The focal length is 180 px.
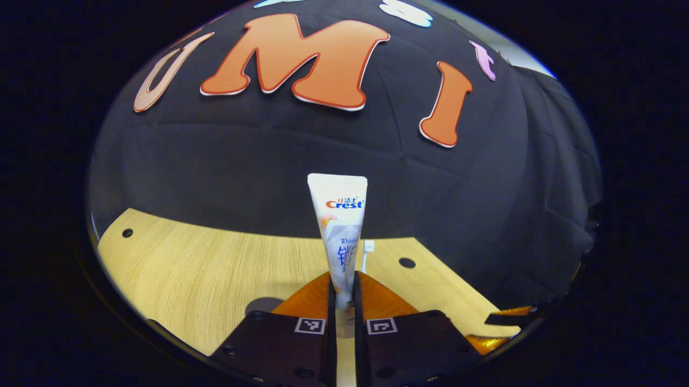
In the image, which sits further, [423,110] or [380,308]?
[423,110]

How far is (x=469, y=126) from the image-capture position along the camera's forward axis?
0.43 m

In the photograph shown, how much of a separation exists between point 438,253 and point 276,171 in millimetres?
785

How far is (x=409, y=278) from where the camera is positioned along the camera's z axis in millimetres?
400

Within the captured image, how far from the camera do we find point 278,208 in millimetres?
416

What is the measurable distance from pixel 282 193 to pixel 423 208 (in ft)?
1.50

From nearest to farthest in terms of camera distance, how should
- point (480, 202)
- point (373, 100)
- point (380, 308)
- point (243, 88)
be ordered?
point (380, 308) → point (243, 88) → point (373, 100) → point (480, 202)

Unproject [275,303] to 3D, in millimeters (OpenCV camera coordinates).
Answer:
(-119, 213, 233)

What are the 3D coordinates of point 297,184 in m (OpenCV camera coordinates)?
(-0.108, -0.033, 0.396)

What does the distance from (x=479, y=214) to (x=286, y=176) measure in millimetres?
837

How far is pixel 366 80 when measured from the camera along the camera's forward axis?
302 millimetres

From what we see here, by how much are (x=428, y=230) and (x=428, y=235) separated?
0.127 ft

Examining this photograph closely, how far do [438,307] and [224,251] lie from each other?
0.56 metres

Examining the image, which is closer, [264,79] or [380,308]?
[380,308]

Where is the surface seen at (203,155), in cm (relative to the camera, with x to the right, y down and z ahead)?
(-32.7, -11.2, 29.5)

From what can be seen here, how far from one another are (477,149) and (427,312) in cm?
68.9

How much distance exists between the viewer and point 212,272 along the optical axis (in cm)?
26.2

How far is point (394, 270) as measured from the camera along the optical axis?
1.400 ft

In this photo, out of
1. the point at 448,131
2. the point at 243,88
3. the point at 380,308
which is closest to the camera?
the point at 380,308

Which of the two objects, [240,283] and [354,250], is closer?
[354,250]

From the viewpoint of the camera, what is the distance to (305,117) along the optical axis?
0.32m

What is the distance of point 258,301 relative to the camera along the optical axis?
0.745 ft

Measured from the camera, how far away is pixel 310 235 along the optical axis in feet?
1.60
